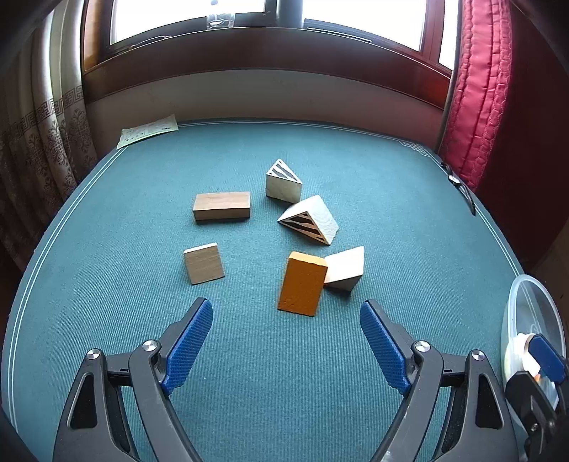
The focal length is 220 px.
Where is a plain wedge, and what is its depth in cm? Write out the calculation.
Location: (346, 267)
Edge pixels: (343, 292), (344, 251)
Apparent size = sqrt((344 - 343)^2 + (292 - 251)^2) = 41 px
Real size: about 3.5 cm
Depth = focal length * real size / apparent size = 220 * 3.5 / 41 = 18.8 cm
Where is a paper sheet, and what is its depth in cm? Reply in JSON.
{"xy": [148, 130], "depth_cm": 37.5}
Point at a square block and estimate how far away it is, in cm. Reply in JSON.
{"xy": [203, 263], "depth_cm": 17.0}
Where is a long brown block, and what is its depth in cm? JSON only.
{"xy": [221, 205], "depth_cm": 21.4}
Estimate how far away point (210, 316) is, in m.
0.114
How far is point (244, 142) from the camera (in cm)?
35.0
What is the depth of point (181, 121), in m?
0.428
